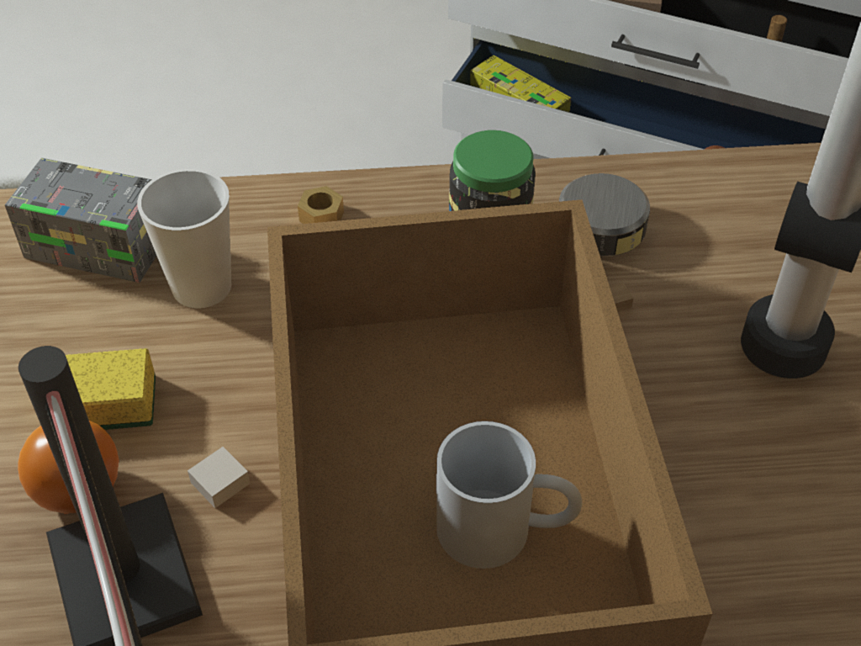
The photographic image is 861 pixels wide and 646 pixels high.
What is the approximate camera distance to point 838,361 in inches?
40.02

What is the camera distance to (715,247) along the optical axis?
1.109 m

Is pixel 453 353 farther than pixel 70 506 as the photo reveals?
Yes

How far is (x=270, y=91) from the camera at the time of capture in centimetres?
262.7

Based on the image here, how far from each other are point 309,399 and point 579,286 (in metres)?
0.243

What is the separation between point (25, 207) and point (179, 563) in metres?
0.376

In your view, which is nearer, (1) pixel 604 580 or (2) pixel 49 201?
(1) pixel 604 580

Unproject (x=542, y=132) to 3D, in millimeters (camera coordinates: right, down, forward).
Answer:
(214, -363, 2245)

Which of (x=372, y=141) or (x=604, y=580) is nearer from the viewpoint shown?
(x=604, y=580)

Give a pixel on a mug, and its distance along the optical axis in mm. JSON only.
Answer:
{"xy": [492, 474], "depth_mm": 903}

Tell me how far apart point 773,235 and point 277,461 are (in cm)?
51.9

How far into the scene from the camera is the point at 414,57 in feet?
8.891

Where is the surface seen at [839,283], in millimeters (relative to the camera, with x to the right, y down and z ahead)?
(374, -37, 1079)

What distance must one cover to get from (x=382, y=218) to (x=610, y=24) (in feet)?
3.992

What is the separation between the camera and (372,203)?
1.150 metres

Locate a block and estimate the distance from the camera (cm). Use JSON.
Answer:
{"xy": [219, 477], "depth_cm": 91.7}

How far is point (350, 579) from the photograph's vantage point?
873mm

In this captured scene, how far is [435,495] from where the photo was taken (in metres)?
0.922

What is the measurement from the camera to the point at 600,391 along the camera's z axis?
925 millimetres
